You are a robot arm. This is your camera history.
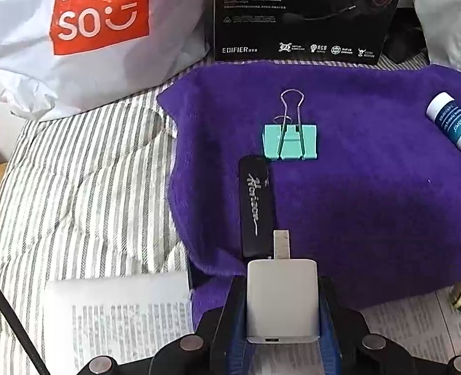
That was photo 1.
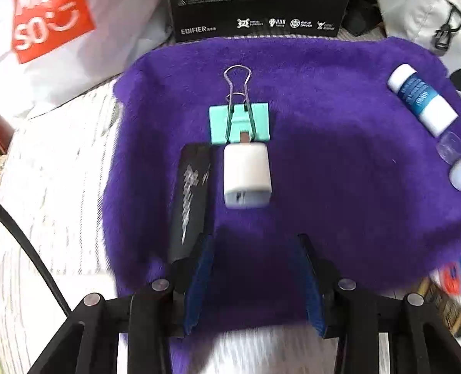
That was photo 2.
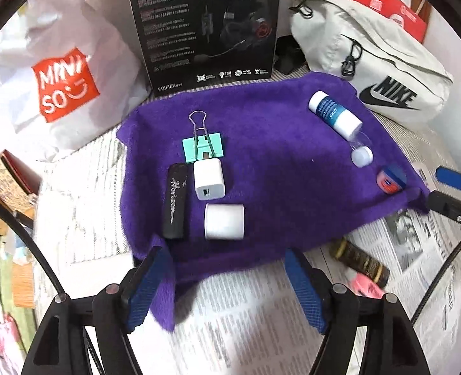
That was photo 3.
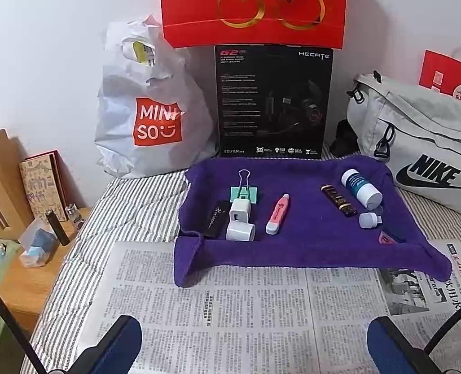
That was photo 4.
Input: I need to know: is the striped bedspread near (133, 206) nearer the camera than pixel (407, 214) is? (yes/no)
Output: no
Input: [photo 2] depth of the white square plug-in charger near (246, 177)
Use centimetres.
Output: 12.7
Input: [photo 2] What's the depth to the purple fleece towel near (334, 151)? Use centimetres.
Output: 16.2
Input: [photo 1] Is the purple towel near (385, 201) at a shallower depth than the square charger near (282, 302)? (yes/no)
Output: no
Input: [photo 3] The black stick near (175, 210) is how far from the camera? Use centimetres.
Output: 17.4
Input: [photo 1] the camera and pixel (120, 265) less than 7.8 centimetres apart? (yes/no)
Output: no
